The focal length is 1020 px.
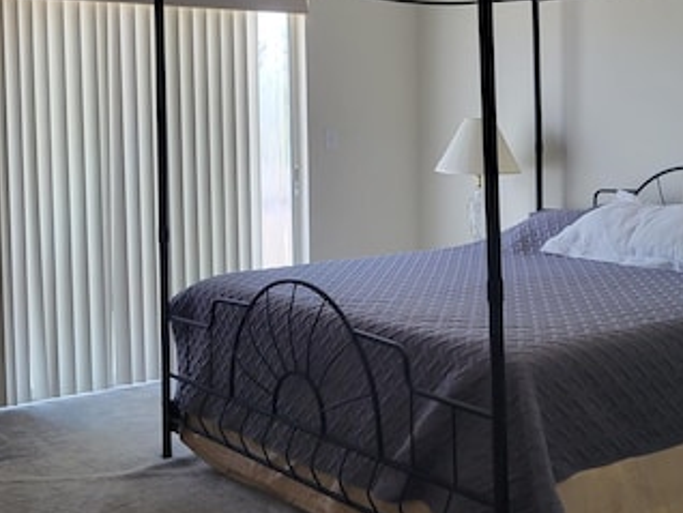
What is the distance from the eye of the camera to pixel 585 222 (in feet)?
13.7

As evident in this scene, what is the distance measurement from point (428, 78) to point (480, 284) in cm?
243

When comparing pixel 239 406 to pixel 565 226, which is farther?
pixel 565 226

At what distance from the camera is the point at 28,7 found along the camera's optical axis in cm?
452

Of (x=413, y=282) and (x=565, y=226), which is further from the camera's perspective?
(x=565, y=226)

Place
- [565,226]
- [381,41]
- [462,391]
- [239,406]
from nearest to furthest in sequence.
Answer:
1. [462,391]
2. [239,406]
3. [565,226]
4. [381,41]

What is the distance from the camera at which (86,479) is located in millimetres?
3694

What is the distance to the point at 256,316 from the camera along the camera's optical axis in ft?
11.3

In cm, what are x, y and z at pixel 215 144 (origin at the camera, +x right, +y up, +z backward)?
(-62, 56, -509)

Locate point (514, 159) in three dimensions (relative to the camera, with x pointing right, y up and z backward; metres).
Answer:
(0.85, 0.47, -4.95)

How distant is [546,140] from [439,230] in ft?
3.31

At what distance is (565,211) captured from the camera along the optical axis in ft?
14.9

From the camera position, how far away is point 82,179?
15.5 ft

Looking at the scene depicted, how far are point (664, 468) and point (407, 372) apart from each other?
0.76 meters

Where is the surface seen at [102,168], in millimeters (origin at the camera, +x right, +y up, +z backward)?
(-1105, 411, -4783)

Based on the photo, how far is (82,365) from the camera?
4.83m

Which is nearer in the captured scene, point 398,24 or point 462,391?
point 462,391

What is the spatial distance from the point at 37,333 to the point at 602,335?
2.83 metres

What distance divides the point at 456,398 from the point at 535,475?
300 mm

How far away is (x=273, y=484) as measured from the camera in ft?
11.1

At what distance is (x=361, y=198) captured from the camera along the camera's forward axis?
565 centimetres

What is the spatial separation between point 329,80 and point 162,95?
1.72 meters

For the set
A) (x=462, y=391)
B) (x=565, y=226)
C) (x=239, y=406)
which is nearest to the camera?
(x=462, y=391)
